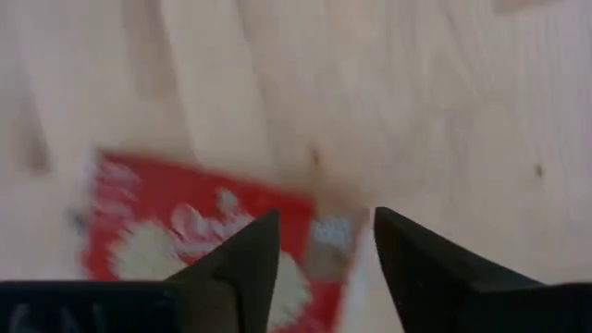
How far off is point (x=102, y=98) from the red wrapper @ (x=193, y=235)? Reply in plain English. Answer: A string stretched from the red wrapper @ (x=193, y=235) to point (x=102, y=98) would measure 10.2 centimetres.
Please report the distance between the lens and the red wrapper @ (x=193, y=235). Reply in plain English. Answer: Relative to the camera, the red wrapper @ (x=193, y=235) sits at a depth of 17.4 centimetres.
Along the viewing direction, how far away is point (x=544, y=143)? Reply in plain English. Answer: Point (x=544, y=143) has a depth from the camera of 17.3 centimetres.
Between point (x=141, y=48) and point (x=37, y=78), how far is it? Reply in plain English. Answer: The 3D distance between point (x=37, y=78) and point (x=141, y=48) comes to 7.0 centimetres.
